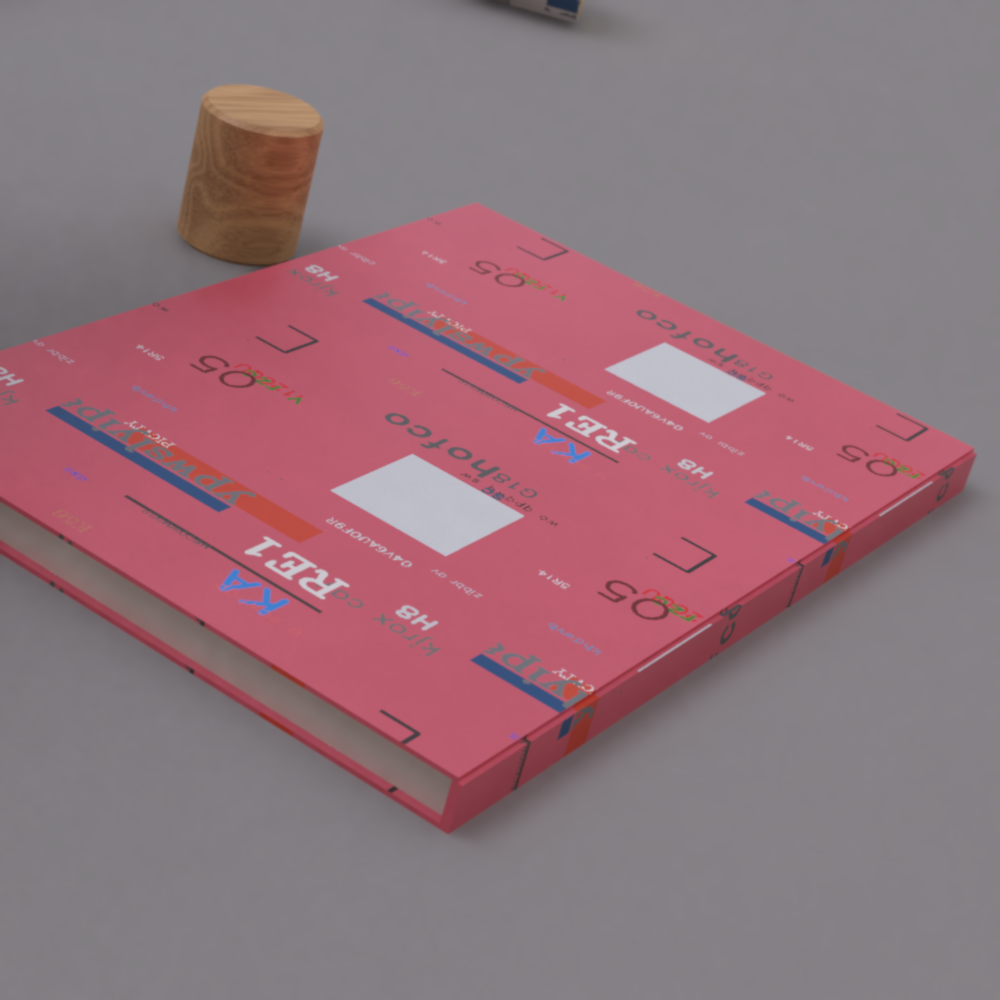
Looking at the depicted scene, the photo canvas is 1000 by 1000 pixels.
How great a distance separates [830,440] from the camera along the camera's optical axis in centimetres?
52.6

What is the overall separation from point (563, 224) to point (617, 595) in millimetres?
205

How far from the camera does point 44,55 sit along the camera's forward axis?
643 mm

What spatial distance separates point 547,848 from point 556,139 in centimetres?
33.5

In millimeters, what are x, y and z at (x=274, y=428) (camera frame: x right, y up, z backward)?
(-43, 14, -468)

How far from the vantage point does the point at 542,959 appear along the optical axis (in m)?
0.364

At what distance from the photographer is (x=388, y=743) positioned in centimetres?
39.0

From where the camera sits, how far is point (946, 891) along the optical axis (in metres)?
0.406

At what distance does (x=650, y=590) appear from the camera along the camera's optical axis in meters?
0.449

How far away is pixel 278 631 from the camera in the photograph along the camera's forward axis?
40.5cm

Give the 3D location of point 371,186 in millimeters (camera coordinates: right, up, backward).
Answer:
(-32, 79, -619)

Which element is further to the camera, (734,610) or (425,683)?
(734,610)

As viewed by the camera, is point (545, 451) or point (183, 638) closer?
point (183, 638)

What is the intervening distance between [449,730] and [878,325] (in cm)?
26.5

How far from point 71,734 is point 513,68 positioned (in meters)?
0.391

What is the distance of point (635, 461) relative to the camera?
1.621 feet

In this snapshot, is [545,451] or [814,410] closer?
[545,451]
